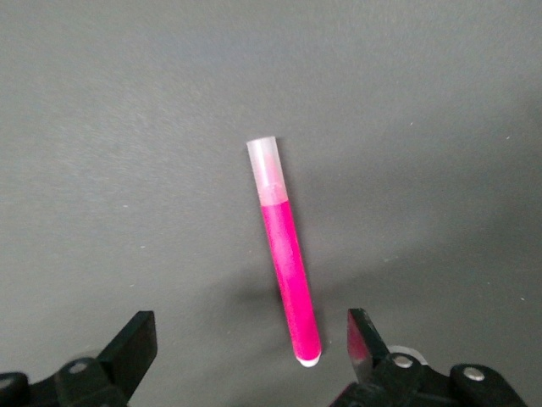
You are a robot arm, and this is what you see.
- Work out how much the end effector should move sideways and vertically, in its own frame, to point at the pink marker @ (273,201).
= 1.0cm right, 6.4cm up
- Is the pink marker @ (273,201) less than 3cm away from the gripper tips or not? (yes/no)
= no
